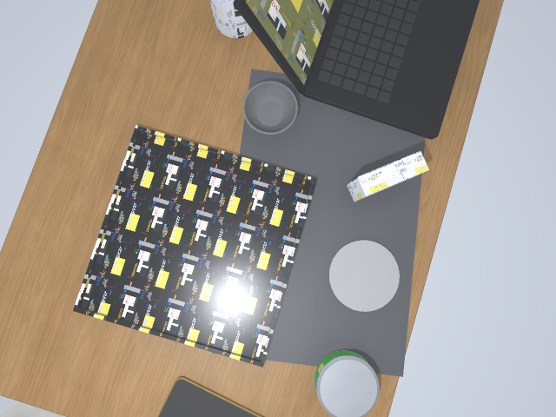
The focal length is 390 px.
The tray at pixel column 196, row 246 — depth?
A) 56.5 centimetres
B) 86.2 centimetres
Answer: A
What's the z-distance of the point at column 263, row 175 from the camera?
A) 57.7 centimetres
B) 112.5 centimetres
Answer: A
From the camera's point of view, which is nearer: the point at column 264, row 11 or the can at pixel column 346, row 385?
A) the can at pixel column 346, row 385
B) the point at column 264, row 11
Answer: B
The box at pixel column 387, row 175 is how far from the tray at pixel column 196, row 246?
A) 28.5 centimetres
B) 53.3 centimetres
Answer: A
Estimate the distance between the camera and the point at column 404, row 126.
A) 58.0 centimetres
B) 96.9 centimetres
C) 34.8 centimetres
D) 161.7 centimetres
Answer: A
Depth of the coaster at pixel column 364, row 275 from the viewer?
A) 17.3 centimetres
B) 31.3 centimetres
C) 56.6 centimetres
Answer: C
